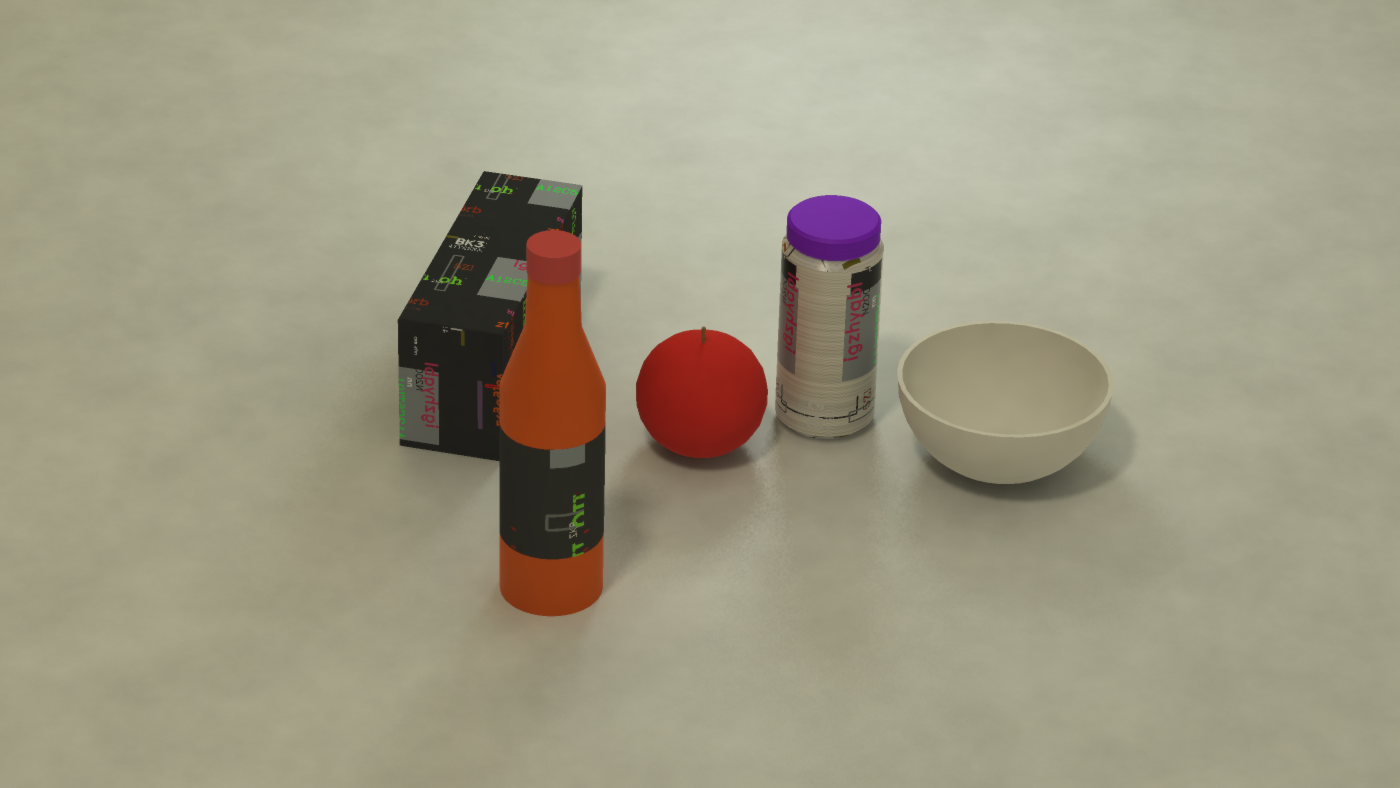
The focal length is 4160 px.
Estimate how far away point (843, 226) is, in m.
2.48
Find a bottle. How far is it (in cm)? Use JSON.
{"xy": [552, 443], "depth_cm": 232.3}
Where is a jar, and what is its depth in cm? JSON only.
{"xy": [829, 317], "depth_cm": 249.6}
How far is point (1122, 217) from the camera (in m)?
2.79
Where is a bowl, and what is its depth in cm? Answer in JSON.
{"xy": [1003, 398], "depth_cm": 256.9}
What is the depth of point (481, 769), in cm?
226.7
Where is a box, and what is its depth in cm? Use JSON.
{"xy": [474, 313], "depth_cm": 248.9}
